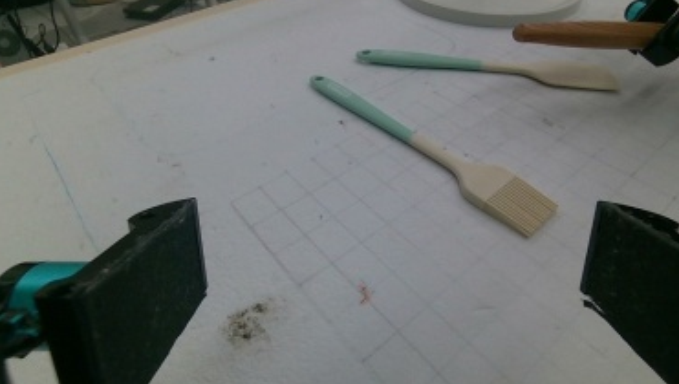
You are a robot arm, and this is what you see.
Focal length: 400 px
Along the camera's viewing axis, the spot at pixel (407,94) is 30.7 centimeters out.
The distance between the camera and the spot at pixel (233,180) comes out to 24.7 centimeters.
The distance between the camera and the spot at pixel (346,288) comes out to 19.1 centimeters.
